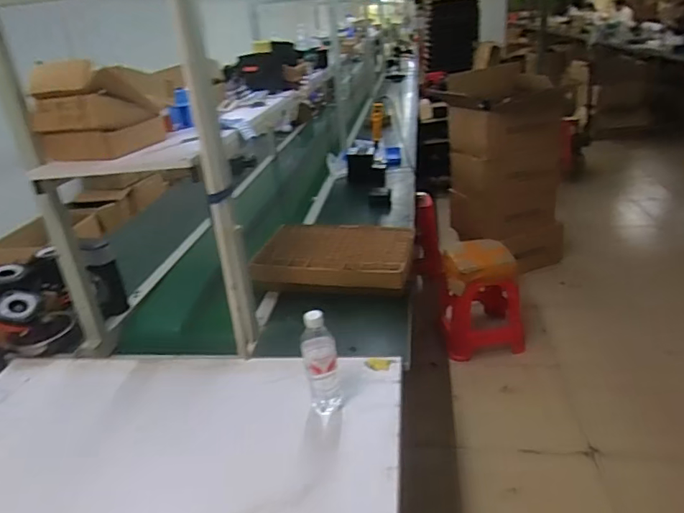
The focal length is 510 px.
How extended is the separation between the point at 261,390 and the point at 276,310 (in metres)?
0.393

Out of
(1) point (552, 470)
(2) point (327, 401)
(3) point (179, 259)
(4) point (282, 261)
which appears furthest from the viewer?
(1) point (552, 470)

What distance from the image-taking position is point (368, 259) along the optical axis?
58.99 inches

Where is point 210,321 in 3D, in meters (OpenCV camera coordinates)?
(-0.415, 0.205, 1.607)

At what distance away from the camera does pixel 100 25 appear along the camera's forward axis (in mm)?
1818

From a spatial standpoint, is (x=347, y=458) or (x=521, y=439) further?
(x=521, y=439)

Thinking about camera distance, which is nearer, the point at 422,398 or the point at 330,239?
the point at 330,239

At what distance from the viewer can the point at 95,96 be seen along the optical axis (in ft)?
3.762

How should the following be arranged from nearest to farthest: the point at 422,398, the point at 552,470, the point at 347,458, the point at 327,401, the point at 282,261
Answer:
the point at 347,458 < the point at 327,401 < the point at 282,261 < the point at 552,470 < the point at 422,398

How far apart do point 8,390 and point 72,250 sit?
381 mm

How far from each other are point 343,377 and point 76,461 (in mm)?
571

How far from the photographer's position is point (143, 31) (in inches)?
75.15

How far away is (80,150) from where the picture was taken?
3.941ft

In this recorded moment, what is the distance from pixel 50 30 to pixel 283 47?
822 millimetres

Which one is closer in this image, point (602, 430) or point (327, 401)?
point (327, 401)

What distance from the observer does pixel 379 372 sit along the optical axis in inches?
46.44

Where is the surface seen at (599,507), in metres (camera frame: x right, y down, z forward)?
(0.917, 0.894, 1.818)

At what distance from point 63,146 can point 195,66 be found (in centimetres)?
41.2

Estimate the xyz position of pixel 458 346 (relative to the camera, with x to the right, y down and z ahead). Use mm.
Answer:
(572, 442, 2503)

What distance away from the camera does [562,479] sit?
2004mm

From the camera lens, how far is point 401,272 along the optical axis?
1448 mm

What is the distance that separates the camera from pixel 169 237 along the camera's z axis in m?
2.579

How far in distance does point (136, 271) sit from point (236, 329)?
1.356m
